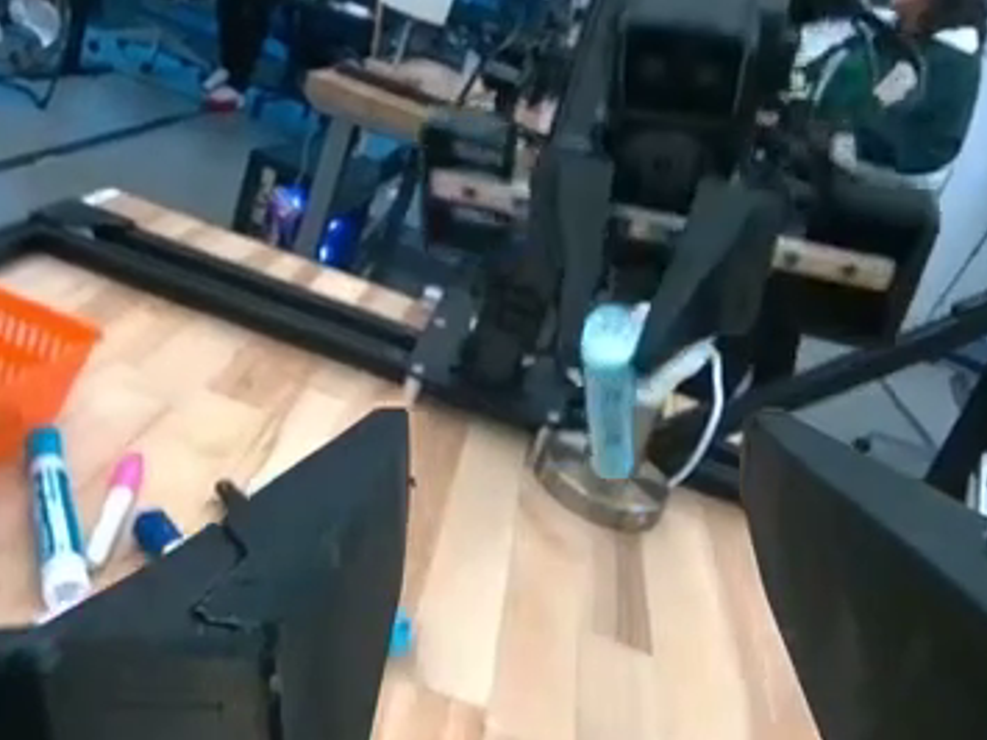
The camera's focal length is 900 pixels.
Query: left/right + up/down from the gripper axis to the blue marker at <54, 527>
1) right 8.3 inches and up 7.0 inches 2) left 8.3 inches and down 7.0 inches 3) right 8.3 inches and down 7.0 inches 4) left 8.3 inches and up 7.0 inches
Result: 2) left 8.3 inches and down 7.0 inches
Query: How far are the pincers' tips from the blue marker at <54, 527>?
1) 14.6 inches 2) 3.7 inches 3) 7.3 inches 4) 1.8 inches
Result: 1) 14.6 inches
